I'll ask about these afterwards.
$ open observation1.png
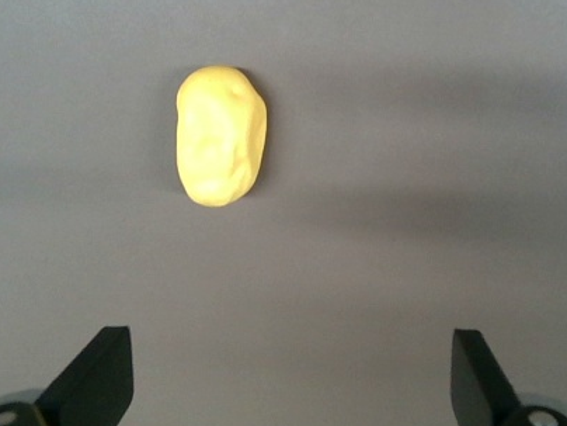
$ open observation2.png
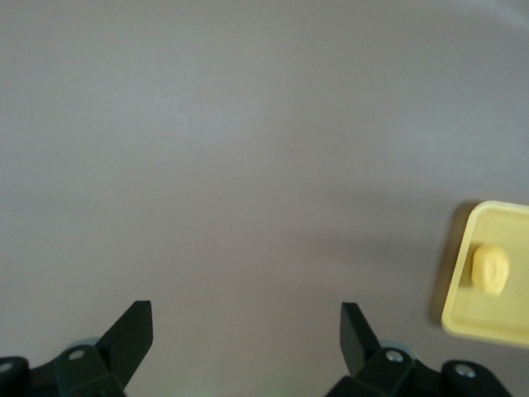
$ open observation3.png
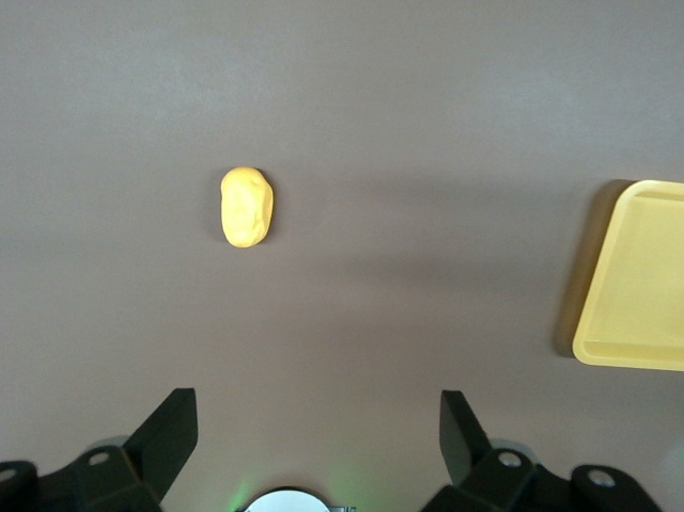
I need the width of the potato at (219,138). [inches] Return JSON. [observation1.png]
{"answer_in": 2.3}
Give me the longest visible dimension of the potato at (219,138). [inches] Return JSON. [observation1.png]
{"answer_in": 3.5}
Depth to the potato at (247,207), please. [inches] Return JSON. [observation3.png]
{"answer_in": 18.3}
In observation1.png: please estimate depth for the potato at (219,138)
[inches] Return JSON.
{"answer_in": 13.3}
